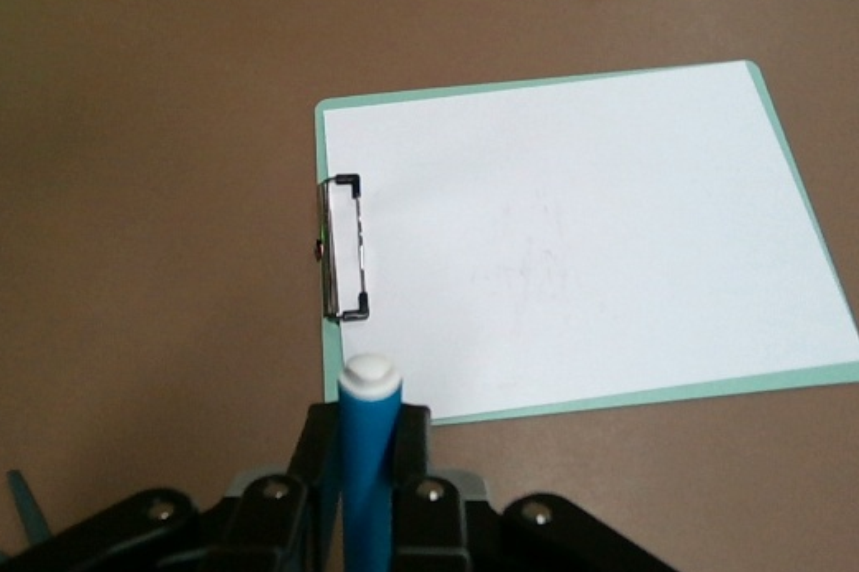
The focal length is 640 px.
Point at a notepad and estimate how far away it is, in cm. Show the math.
Pixel: (587, 241)
Opposite edges: (362, 262), (816, 222)
Span in the image = √((816 - 362)² + (262 - 222)²) = 456 px
True span ≈ 28.4 cm
Distance = focal length × true span / span in the image = 640 × 28.4 / 456 = 39.9 cm
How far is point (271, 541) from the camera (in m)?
0.10
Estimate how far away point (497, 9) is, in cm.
47.2
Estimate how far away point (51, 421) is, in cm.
36.1
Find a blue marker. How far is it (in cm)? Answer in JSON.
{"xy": [368, 386], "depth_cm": 15.0}
